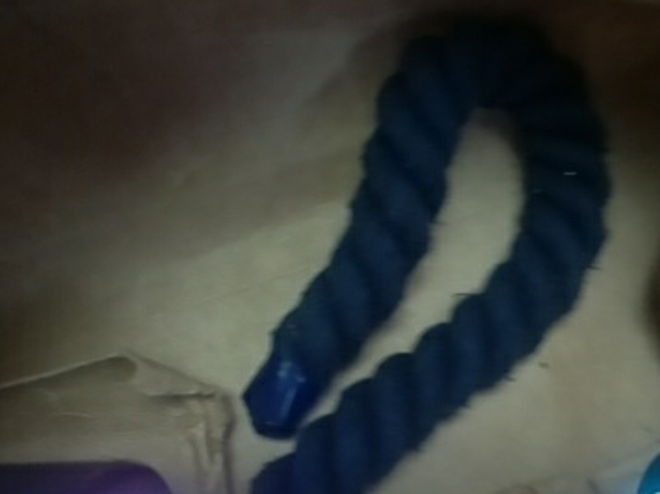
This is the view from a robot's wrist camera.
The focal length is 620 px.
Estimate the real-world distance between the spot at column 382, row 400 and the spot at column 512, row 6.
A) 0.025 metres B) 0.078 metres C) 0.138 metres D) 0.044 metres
B
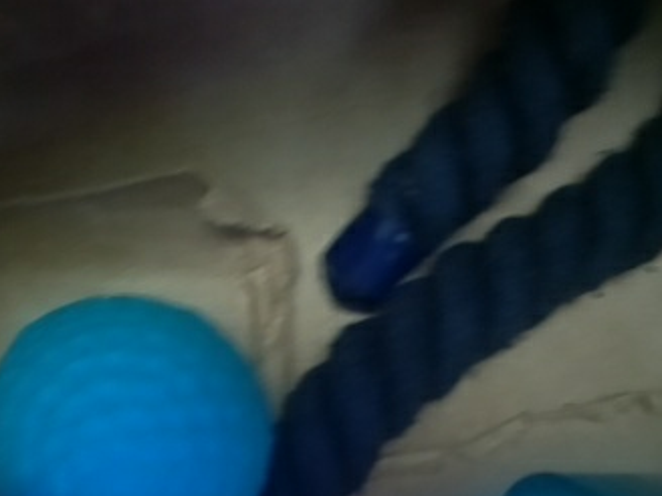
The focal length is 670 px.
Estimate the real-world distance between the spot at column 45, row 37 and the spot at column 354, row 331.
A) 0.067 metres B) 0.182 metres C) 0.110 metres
A
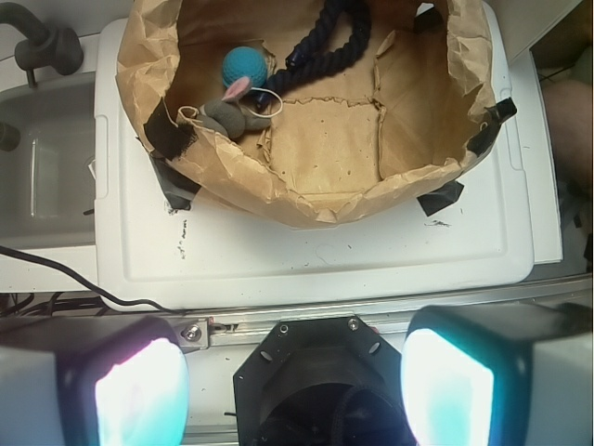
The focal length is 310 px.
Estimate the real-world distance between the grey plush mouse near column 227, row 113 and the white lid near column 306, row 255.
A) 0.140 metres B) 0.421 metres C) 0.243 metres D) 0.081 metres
A
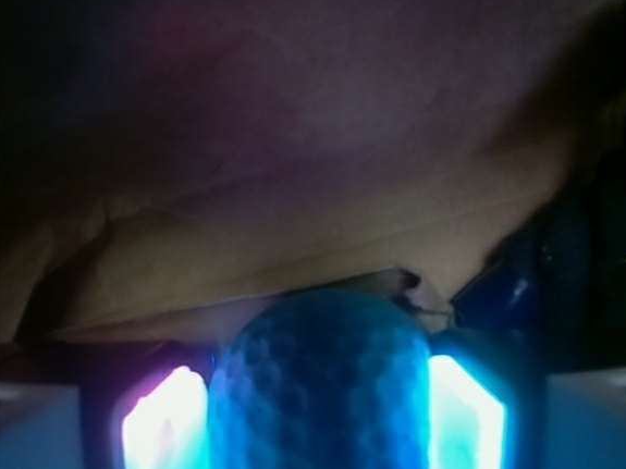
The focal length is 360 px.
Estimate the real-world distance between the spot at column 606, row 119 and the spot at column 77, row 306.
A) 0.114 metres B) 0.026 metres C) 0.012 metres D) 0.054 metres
A
